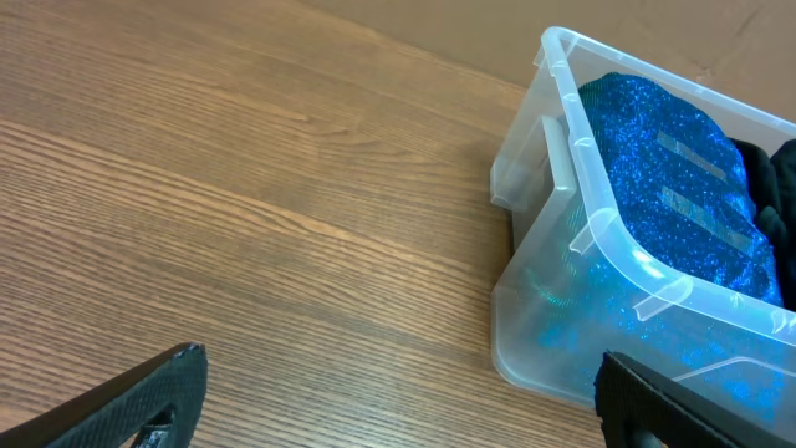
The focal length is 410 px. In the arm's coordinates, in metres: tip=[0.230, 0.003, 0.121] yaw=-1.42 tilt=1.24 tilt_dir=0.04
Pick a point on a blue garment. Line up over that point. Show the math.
Blue garment: at (678, 163)
Going straight down, the gripper lands: below the image
Error right in the image ≈ 0.188 m
Error up in the image ≈ 0.164 m
Image right, in the arm's axes = (cos(yaw), sin(yaw)) = (cos(-1.42), sin(-1.42)) = (0.150, -0.989)
Image up, in the arm's axes = (-sin(yaw), cos(yaw)) = (0.989, 0.150)
Move = error right · image right + error up · image up = 0.188 · (0.150, -0.989) + 0.164 · (0.989, 0.150) = (0.190, -0.161) m
Goal = tip + move = (0.230, 0.003) + (0.190, -0.161) = (0.420, -0.158) m
Distance to move = √(0.190² + (-0.161)²) = 0.249 m
Lined up to begin with (within 0.02 m)? 0.249 ≥ 0.02, so no
